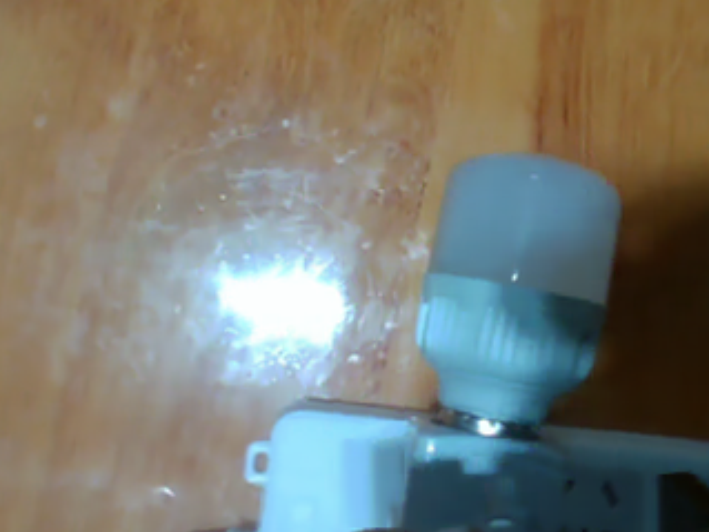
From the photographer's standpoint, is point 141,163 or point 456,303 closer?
point 456,303

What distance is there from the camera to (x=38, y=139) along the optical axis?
0.346 m

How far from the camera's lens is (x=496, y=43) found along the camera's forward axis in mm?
342

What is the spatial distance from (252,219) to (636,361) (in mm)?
139

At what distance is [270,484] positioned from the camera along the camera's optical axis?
0.307m

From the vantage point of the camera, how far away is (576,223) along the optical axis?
252 millimetres

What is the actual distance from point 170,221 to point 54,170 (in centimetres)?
4.2

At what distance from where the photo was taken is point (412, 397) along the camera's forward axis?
0.339 meters

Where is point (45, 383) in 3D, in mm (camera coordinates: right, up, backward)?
(-103, -39, -343)

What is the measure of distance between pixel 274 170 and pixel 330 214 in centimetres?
2.4

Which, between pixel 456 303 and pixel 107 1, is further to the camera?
pixel 107 1

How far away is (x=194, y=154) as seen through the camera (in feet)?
1.129

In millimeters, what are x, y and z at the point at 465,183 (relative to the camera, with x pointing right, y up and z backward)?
(29, 21, -260)

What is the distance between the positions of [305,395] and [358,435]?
0.127ft

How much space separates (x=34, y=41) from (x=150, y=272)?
0.087m

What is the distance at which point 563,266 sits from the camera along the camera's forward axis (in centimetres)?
24.9

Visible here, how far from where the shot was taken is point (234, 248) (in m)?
0.343

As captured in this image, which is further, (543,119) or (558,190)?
(543,119)

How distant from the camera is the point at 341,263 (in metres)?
0.341

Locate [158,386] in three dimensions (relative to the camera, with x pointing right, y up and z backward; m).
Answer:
(-0.065, -0.040, -0.342)
